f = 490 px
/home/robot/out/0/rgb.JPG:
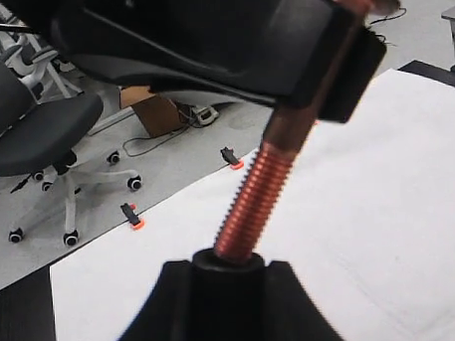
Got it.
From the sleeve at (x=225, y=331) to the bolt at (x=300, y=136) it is 0.045 m.
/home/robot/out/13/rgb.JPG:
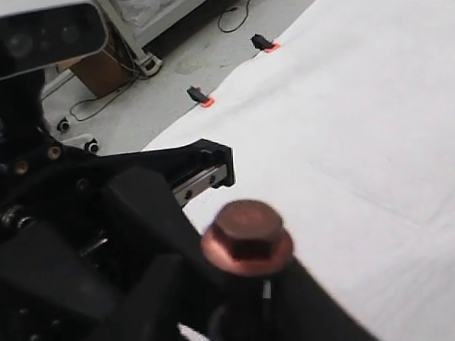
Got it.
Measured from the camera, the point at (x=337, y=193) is 0.468 m away.
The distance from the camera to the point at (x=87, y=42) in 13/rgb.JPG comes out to 0.184 m.
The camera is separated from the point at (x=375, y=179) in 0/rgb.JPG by 0.588 m.
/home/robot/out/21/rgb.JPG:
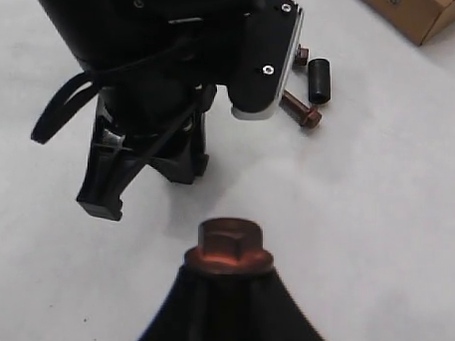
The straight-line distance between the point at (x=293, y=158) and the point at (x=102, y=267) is 0.164 m.
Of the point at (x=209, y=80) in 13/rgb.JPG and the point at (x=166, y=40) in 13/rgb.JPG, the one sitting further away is the point at (x=166, y=40) in 13/rgb.JPG.
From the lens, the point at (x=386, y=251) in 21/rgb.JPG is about 0.356 m away.
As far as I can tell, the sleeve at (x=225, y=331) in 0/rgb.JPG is 0.105 m from the camera.
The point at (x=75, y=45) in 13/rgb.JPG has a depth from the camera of 0.181 m.
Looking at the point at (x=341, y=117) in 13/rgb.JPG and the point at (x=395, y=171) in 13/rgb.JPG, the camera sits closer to the point at (x=395, y=171) in 13/rgb.JPG.
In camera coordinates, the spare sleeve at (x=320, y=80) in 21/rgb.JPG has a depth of 0.390 m.
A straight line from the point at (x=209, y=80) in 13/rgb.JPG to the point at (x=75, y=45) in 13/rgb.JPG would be 1.862 m long.
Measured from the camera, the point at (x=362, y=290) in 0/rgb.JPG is 0.471 m away.
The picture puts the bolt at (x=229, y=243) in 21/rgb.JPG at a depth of 0.106 m.
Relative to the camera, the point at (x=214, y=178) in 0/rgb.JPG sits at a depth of 0.712 m.
